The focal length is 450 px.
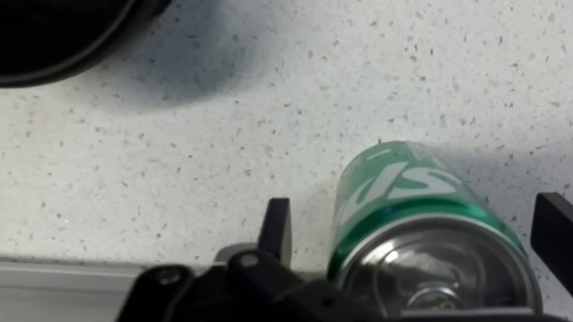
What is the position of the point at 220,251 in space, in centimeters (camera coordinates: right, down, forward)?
(-3.2, 4.5, 22.5)

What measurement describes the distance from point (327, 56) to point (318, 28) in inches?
0.50

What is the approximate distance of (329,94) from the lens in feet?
0.674

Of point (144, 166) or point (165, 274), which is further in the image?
point (144, 166)

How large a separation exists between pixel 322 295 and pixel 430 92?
0.133m

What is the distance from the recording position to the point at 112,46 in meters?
0.155

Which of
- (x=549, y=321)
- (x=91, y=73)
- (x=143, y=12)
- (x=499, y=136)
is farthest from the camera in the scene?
(x=91, y=73)

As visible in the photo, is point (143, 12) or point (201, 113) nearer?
point (143, 12)

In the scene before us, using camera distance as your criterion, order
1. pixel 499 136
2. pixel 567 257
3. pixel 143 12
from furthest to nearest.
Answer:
pixel 499 136
pixel 143 12
pixel 567 257

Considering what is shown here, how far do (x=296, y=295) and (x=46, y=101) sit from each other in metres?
0.182

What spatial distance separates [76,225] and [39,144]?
43 mm

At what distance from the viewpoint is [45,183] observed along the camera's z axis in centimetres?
23.3

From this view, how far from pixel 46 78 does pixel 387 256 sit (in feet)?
0.410

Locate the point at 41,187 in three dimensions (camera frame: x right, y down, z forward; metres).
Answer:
(-0.120, 0.013, 0.234)

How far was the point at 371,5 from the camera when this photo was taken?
0.195m

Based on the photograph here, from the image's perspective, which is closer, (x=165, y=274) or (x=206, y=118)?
(x=165, y=274)

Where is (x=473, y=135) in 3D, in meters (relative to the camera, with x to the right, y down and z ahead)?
(0.085, -0.012, 0.200)

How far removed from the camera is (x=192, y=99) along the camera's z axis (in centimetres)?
21.5

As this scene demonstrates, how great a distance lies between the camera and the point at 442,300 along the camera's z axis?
12.5 cm

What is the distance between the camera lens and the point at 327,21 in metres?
0.199

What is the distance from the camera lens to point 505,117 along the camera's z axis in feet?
0.644

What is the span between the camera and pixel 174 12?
208 mm

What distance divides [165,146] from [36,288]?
9.8cm
